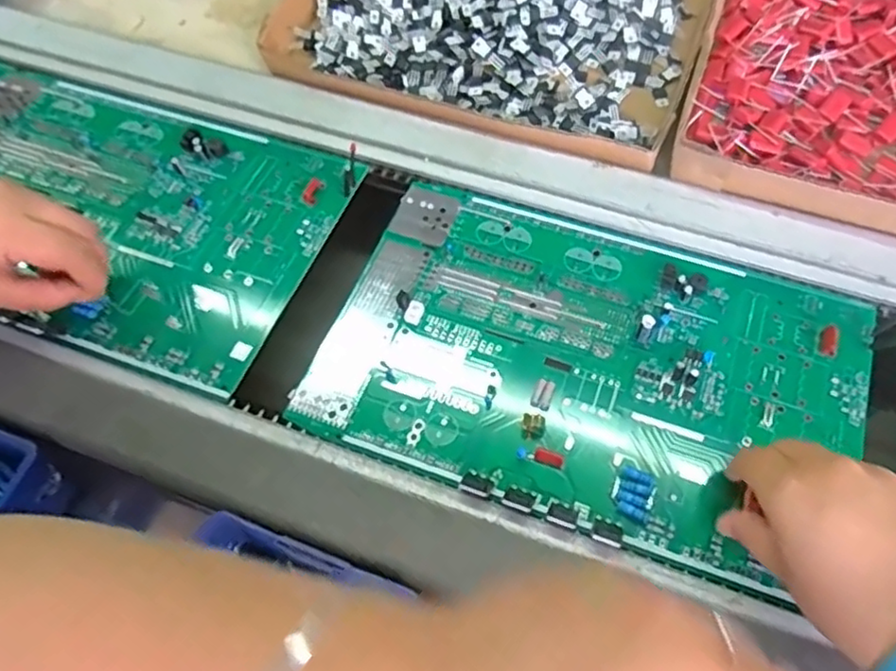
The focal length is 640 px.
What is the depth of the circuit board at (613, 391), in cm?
37.3
